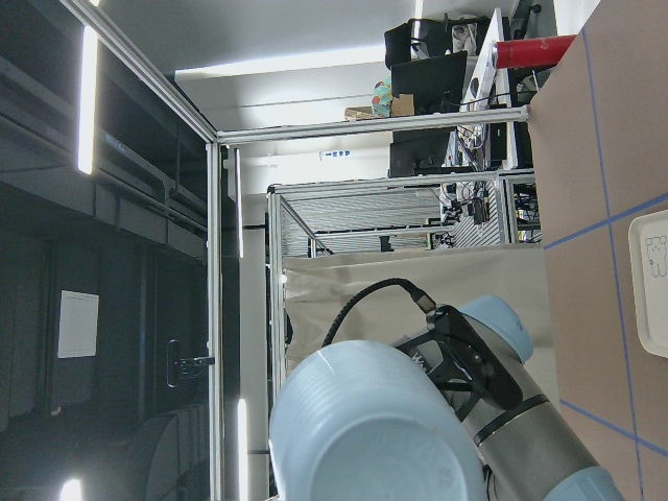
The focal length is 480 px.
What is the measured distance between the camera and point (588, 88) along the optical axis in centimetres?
97.0

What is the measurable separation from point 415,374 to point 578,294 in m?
0.986

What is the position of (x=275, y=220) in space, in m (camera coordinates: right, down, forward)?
(-0.256, -0.120, 2.049)

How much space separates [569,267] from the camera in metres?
1.131

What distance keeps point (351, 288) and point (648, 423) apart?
122.0 centimetres

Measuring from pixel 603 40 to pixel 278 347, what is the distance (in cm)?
148.6

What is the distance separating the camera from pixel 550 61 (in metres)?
1.197

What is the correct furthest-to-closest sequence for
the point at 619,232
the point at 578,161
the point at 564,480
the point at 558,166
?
the point at 558,166, the point at 578,161, the point at 619,232, the point at 564,480

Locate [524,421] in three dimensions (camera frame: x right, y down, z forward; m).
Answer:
(0.151, 0.138, 0.385)

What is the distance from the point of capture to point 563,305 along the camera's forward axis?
1.192 m

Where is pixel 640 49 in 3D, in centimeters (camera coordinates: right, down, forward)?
(49.0, -32.1, 77.2)

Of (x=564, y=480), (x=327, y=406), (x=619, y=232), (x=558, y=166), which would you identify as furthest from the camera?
(x=558, y=166)

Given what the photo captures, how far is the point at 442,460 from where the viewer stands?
19.6cm

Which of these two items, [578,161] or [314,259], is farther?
[314,259]

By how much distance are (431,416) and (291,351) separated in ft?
5.886

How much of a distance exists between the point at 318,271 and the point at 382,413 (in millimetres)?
1762

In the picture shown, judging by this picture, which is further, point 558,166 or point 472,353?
point 558,166

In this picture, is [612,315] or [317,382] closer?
[317,382]

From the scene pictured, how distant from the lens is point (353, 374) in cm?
22.7

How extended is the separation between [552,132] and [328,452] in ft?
3.885

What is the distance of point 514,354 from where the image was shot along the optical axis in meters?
0.453

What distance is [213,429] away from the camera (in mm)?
1325

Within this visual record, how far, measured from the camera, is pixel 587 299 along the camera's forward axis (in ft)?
3.412
